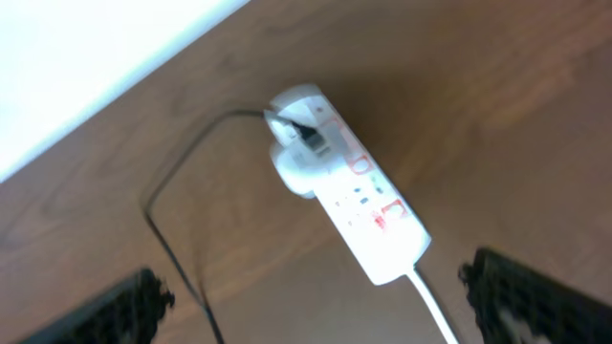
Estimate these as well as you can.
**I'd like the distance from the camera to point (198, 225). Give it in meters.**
0.359 m

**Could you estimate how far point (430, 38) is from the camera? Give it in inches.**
13.5 in

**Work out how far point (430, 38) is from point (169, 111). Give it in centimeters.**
34.2 cm

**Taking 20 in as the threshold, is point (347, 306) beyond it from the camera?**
no

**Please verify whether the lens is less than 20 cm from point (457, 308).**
no

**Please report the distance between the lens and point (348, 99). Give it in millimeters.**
351 mm

